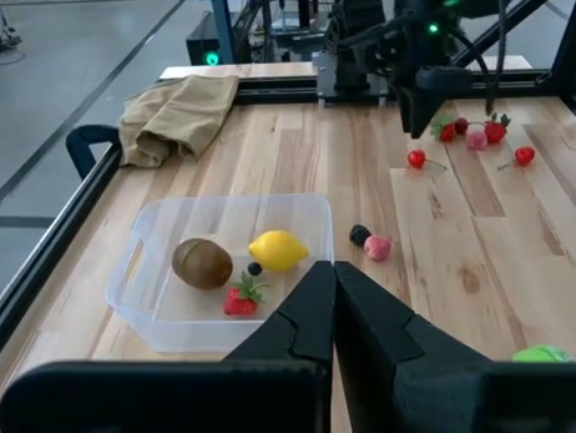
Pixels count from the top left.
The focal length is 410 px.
<question>Suppose the robot wants the brown kiwi dead centre in its view. Should it rotate the camera left or right?</question>
<answer>Left.</answer>
<question>If I push the brown kiwi from its right side, will it move away from the centre or toward the centre of the photo?</question>
<answer>Away from the centre.</answer>
